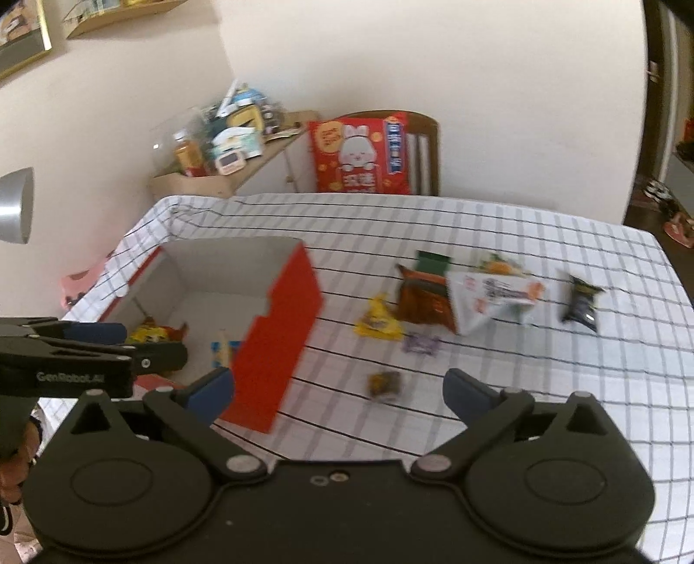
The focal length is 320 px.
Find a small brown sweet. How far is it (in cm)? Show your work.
Pixel: (384, 384)
Edges: (384, 371), (384, 398)
Size in pixels = 398 − 371 = 27 px
Real size ≈ 2.8 cm
Depth = focal length × real size ÷ size in pixels = 320 × 2.8 ÷ 27 = 33.2 cm
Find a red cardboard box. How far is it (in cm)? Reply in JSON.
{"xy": [282, 338], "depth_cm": 34.8}
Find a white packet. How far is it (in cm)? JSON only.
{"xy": [490, 294], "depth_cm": 33.5}
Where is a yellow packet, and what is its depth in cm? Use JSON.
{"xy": [377, 322], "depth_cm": 37.7}
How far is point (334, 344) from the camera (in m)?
0.397
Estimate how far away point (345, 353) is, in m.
0.384
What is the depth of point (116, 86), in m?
0.639
